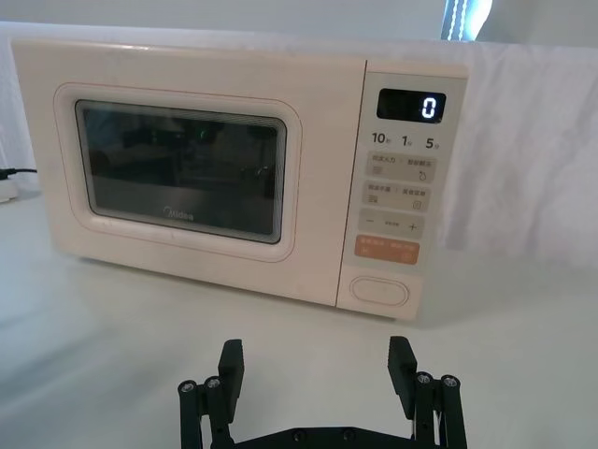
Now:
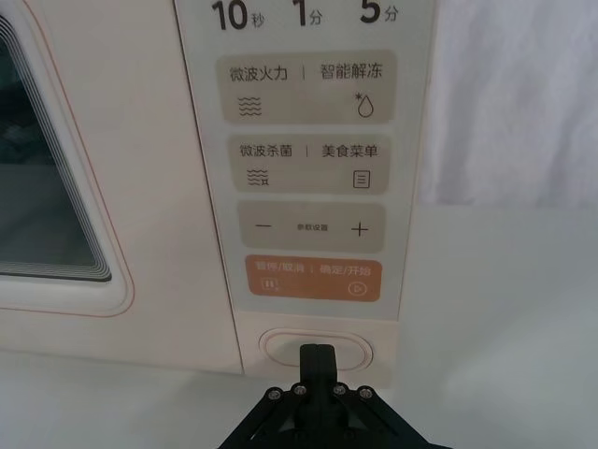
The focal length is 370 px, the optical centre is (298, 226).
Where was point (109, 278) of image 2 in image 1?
[277, 242]
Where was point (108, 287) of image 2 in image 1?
[276, 247]
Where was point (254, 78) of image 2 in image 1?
[381, 160]
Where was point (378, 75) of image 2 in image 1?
[429, 165]
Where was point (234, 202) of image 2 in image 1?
[359, 208]
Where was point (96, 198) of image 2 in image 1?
[292, 199]
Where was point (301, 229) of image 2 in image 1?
[386, 224]
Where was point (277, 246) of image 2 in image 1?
[373, 231]
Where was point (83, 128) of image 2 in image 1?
[301, 168]
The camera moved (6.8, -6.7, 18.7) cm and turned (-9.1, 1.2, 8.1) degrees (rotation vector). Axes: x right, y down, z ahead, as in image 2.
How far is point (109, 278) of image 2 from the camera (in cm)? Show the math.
Same point in image 1: (277, 242)
Lens distortion: small
With the camera's turn undone = (277, 242) rotated by (9.1, -1.2, -8.1) degrees = (267, 187)
Shift in x = 267 - 109 = 158 px
Pixels from centre = 267 - 298 = -31 px
Depth = (focal length · move right - pixels from centre · move ahead) / shift = (370 · 6.8 - (-31) · 18.7) / 158 = (2516 - (-579.7)) / 158 = 3095.7 / 158 = 19.6 cm
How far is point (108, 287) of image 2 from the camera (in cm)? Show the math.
Same point in image 1: (276, 247)
Lens distortion: small
With the camera's turn undone = (276, 247) rotated by (9.1, -1.2, -8.1) degrees = (267, 192)
Shift in x = 267 - 108 = 159 px
Pixels from centre = 267 - 298 = -31 px
Depth = (focal length · move right - pixels from centre · move ahead) / shift = (370 · 6.8 - (-31) · 18.7) / 159 = (2516 - (-579.7)) / 159 = 3095.7 / 159 = 19.5 cm
